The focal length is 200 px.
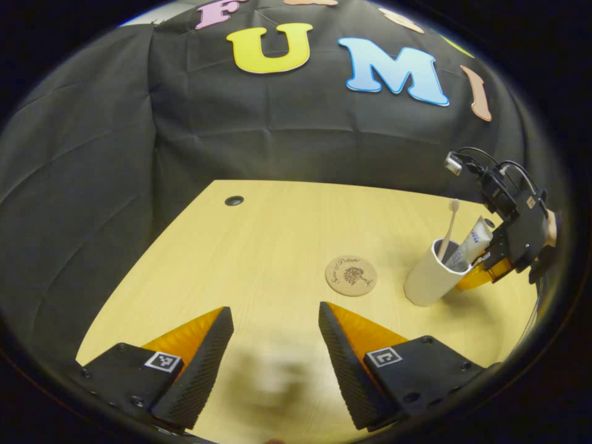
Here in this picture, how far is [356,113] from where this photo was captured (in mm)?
584

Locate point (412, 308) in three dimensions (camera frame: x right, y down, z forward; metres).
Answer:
(0.216, 0.172, 0.279)

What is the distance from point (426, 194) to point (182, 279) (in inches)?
33.10

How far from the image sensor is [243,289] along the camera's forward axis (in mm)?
330

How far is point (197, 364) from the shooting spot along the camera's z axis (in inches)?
2.44

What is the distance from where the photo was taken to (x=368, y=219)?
50.8 cm

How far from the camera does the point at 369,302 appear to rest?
0.985 feet

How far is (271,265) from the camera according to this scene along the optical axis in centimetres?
38.0

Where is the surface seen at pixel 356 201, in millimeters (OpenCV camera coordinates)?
(187, -69, 582)

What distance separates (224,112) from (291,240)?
0.64 meters

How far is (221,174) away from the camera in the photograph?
771 mm

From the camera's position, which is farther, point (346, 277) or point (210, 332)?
point (346, 277)

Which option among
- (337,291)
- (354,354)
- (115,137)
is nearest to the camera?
(354,354)

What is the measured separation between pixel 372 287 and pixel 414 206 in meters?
0.40

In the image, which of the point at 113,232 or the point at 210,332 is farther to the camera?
the point at 113,232

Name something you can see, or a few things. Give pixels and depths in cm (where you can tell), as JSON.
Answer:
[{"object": "toothbrush", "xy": [449, 229]}, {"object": "coaster", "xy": [350, 275], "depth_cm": 34.7}, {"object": "cup", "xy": [430, 280]}, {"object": "table", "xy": [259, 246], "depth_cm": 42.3}]

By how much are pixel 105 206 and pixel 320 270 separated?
3.023 feet

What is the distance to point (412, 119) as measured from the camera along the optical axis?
53.1 cm
